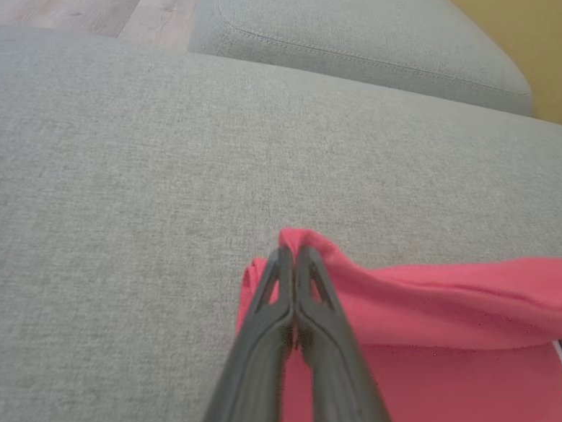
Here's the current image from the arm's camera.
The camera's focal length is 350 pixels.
- From the spot at (x=113, y=243), how far is the spot at (x=511, y=134)?
A: 0.21 metres B: 0.57 metres C: 0.34 metres D: 0.95 metres
- C
- nearer the camera? the spot at (x=266, y=128) or the spot at (x=81, y=313)
A: the spot at (x=266, y=128) B: the spot at (x=81, y=313)
- B
- Camera-wise, the spot at (x=511, y=134) or the spot at (x=480, y=173), which is closer?
A: the spot at (x=480, y=173) B: the spot at (x=511, y=134)
- A
- The spot at (x=410, y=186) is how far from the camera?
A: 0.10 metres B: 0.05 metres C: 0.22 metres
- C
- Is the spot at (x=552, y=365) out past 0.3 metres from the camera?
A: No B: Yes
- A
- please estimate depth for the spot at (x=113, y=243)
A: 0.28 metres B: 0.08 metres C: 0.51 metres D: 0.15 metres
- D
- Q: distance between the spot at (x=552, y=365) and the spot at (x=480, y=173)?
A: 0.06 metres B: 0.14 metres
- B
- dist the spot at (x=410, y=186) to the spot at (x=266, y=128)?
A: 0.10 metres B: 0.05 metres
- A
